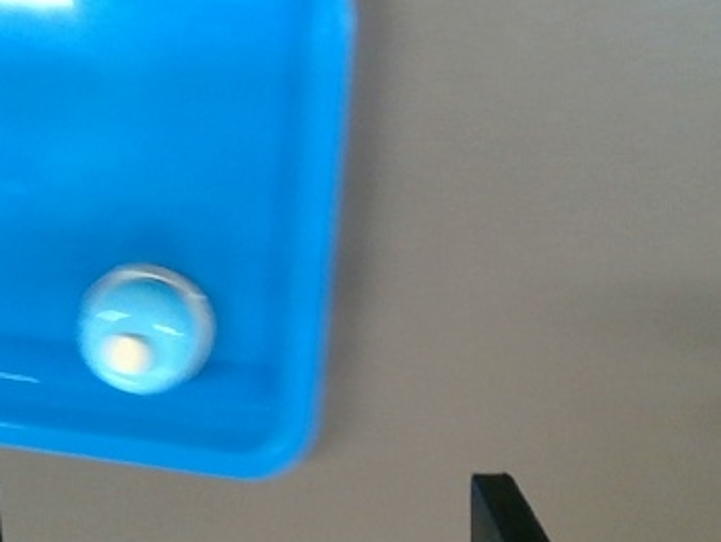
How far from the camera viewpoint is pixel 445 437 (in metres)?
0.436

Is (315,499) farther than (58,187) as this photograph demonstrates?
Yes

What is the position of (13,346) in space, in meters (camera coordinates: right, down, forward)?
(-0.191, 0.042, 0.429)

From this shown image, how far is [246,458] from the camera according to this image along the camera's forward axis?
41.0 cm

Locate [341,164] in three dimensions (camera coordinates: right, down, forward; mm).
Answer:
(-10, -53, 393)

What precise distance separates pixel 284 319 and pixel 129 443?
0.103 meters

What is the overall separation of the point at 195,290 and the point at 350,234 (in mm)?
84

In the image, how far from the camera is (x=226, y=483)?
17.72 inches

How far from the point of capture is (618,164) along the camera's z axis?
15.29 inches

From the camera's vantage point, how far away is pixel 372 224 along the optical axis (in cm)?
40.2

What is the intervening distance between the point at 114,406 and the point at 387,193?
7.31 inches

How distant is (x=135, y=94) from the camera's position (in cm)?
38.3

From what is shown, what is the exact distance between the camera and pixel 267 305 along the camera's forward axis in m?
0.414

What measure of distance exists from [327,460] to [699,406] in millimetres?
192

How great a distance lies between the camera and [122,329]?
1.252 feet

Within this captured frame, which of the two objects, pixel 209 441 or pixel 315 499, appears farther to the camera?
pixel 315 499

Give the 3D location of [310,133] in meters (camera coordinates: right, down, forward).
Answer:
(-0.023, -0.063, 0.361)

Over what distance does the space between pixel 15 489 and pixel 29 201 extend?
0.174 metres

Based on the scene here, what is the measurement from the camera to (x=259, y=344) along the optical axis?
0.422 meters

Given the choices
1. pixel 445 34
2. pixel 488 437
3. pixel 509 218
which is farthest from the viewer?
pixel 488 437

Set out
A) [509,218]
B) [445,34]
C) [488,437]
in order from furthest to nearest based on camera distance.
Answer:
[488,437], [509,218], [445,34]

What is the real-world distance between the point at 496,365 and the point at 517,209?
0.082 metres
